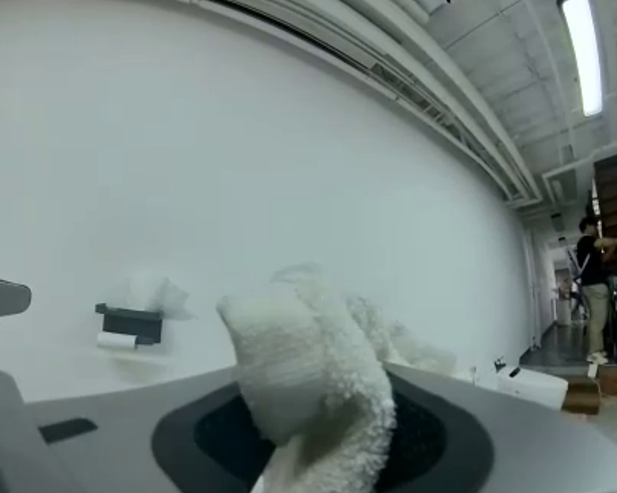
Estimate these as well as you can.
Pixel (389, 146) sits 1.4 m from the camera.
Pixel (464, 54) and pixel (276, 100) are 1.5 m apart.
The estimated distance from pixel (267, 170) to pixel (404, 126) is 1.2 m.
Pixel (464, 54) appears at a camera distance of 1.2 m.
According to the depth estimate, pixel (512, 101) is 1.5 m from the camera.
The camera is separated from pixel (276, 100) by 1.0 m.
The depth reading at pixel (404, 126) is 1.5 m.
